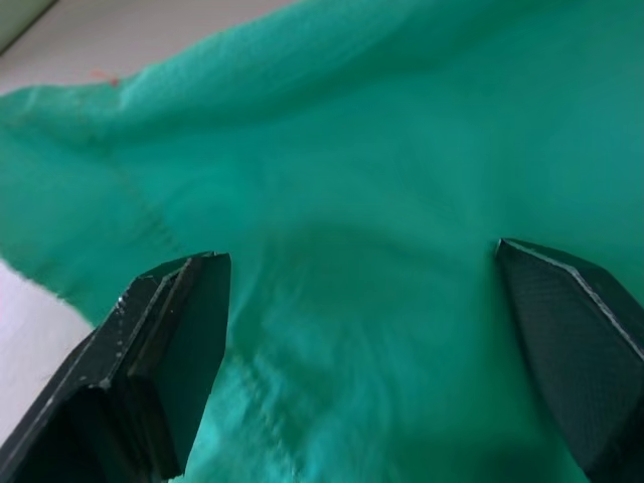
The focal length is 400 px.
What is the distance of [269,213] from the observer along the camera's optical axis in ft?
0.348

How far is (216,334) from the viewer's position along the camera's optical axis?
0.275 feet

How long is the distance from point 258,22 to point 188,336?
8.2 centimetres

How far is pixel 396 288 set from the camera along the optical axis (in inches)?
3.87

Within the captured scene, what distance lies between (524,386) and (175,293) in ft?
0.256

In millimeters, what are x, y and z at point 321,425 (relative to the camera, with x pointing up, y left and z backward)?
(-43, 0, -91)

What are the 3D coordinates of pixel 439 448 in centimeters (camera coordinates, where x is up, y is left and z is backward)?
(-4.6, -2.5, -8.6)

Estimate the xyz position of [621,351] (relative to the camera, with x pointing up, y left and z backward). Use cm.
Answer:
(-1.7, -4.5, -5.9)

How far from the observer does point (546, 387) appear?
0.078 meters

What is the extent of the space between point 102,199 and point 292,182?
52mm

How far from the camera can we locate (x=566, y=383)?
7.2 centimetres

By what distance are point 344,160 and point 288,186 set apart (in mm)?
17

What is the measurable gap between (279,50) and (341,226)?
0.159ft

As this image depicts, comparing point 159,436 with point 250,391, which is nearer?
point 159,436

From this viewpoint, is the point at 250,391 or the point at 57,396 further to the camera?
the point at 250,391

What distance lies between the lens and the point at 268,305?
0.333 feet

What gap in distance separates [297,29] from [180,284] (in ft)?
0.232

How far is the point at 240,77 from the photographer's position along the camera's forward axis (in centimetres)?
10.4

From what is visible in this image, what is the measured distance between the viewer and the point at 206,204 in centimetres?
10.7

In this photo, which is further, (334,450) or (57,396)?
(334,450)

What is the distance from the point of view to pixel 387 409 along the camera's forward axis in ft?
0.294
